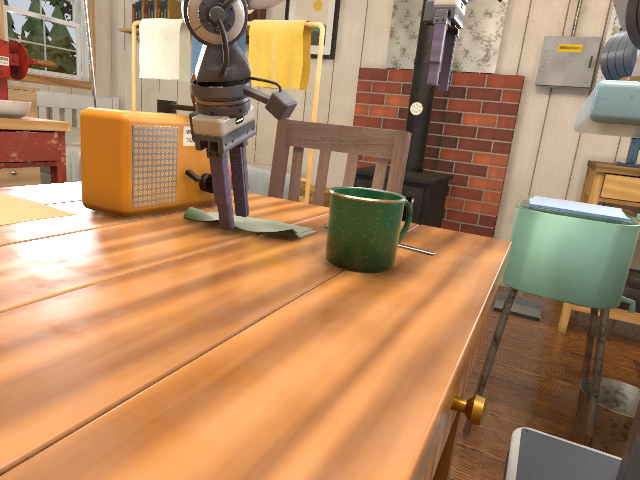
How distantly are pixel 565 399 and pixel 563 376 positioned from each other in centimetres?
19.9

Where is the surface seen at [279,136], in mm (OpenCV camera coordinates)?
(-122, -311, 1416)

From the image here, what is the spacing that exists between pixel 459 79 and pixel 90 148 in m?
2.710

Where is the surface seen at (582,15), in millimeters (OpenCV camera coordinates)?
(1470, -1257, 2637)

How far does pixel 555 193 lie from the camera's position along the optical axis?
2.854 metres

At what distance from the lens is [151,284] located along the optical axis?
0.413 metres

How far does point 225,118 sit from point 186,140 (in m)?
0.187

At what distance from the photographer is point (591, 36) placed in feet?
8.650

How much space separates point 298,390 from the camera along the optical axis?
275 mm

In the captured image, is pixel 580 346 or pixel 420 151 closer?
pixel 580 346

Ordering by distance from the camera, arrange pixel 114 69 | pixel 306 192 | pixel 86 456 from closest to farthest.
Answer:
pixel 86 456 < pixel 306 192 < pixel 114 69

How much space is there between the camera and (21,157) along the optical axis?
1.726 metres

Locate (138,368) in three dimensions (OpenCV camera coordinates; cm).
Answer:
(-10.8, 7.6, 28.0)

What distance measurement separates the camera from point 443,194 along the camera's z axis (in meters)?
2.825

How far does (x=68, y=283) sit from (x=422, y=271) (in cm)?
35.6

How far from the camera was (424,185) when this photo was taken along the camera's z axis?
97.75 inches

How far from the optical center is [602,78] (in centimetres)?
263.0

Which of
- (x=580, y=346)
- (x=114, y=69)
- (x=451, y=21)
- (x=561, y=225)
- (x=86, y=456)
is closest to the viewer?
(x=86, y=456)

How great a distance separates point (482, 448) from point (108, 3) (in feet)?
14.474

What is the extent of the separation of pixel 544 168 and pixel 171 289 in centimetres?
290.7

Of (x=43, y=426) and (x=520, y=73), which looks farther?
(x=520, y=73)

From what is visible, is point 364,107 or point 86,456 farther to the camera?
point 364,107

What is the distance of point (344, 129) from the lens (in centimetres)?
134.8
